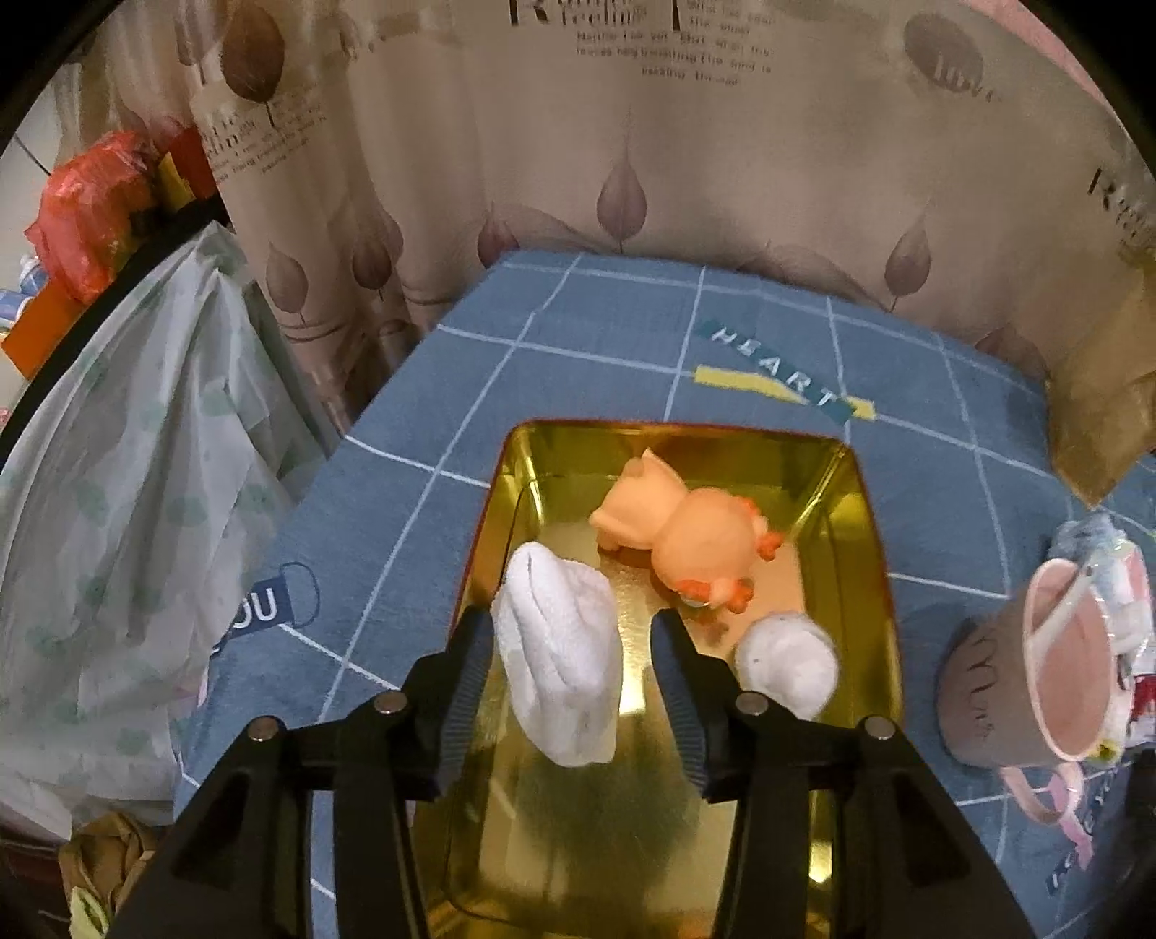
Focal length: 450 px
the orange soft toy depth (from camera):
185 millimeters
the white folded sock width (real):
38 millimeters
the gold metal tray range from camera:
154 millimeters
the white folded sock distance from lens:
124 millimeters
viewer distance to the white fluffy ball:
154 millimeters
